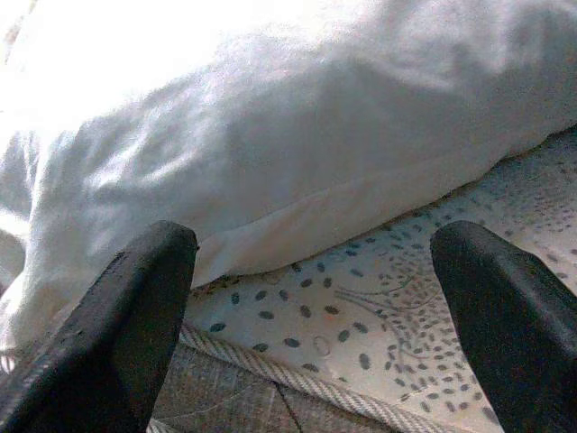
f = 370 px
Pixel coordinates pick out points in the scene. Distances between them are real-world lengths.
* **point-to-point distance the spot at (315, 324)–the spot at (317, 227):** 5 cm
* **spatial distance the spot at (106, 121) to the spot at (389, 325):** 17 cm
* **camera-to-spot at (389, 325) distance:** 20 cm
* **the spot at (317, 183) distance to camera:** 17 cm
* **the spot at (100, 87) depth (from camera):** 13 cm
